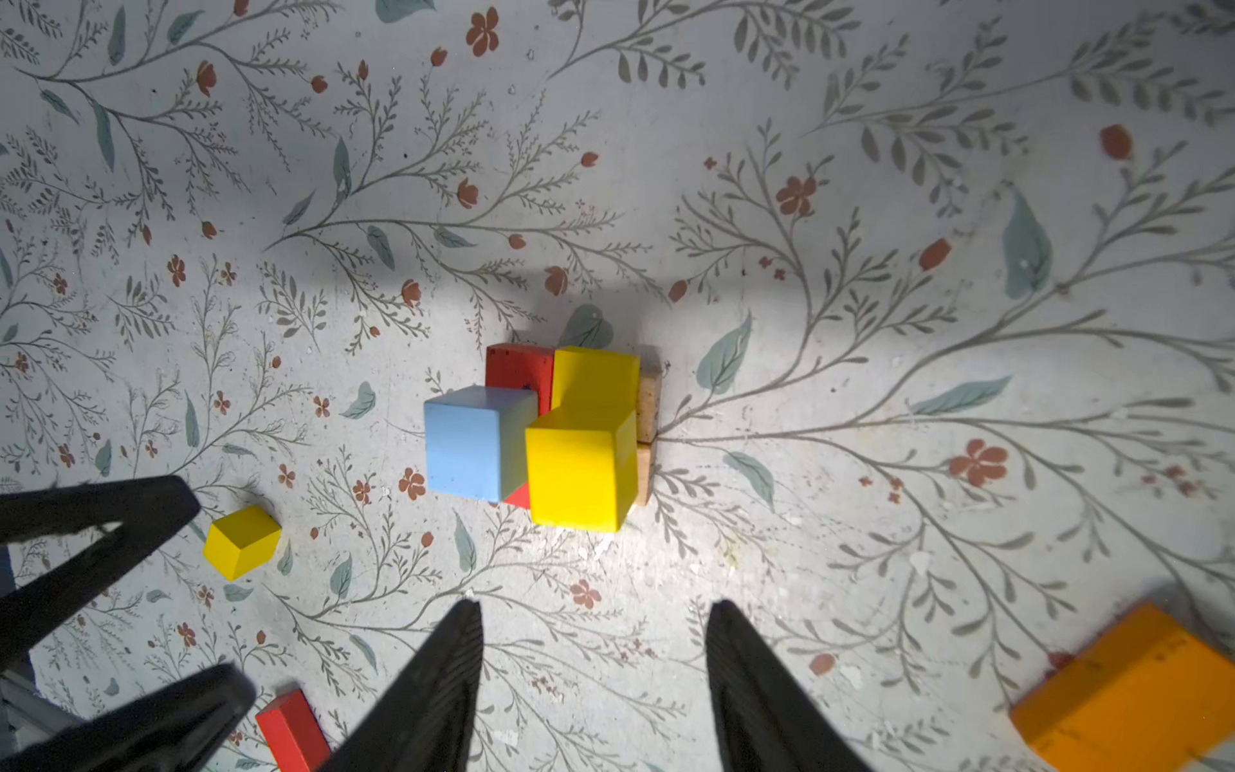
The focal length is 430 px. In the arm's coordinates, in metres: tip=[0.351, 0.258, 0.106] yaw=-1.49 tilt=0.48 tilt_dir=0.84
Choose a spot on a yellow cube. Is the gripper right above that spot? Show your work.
Yellow cube: at (577, 468)
Where the gripper would land: (667, 475)
Error right in the image ≈ -0.017 m
Error up in the image ≈ 0.019 m
Image right, in the arm's axes = (cos(yaw), sin(yaw)) = (cos(-1.49), sin(-1.49)) = (0.081, -0.997)
Image up, in the arm's axes = (-sin(yaw), cos(yaw)) = (0.997, 0.081)
Move = error right × image right + error up × image up = -0.017 × (0.081, -0.997) + 0.019 × (0.997, 0.081) = (0.018, 0.018) m
New position = tip + move = (0.351, 0.258) + (0.018, 0.018) = (0.369, 0.276) m
Length of the move = √(0.018² + 0.018²) = 0.025 m
Lined up (within 0.02 m)? 0.025 ≥ 0.02, so no
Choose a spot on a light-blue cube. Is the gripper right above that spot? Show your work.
Light-blue cube: at (471, 442)
Where the gripper would land: (667, 475)
Error right in the image ≈ -0.054 m
Error up in the image ≈ 0.024 m
Image right, in the arm's axes = (cos(yaw), sin(yaw)) = (cos(-1.49), sin(-1.49)) = (0.081, -0.997)
Image up, in the arm's axes = (-sin(yaw), cos(yaw)) = (0.997, 0.081)
Move = error right × image right + error up × image up = -0.054 × (0.081, -0.997) + 0.024 × (0.997, 0.081) = (0.020, 0.056) m
New position = tip + move = (0.351, 0.258) + (0.020, 0.056) = (0.371, 0.314) m
Length of the move = √(0.020² + 0.056²) = 0.059 m
Lined up (within 0.02 m)? 0.059 ≥ 0.02, so no
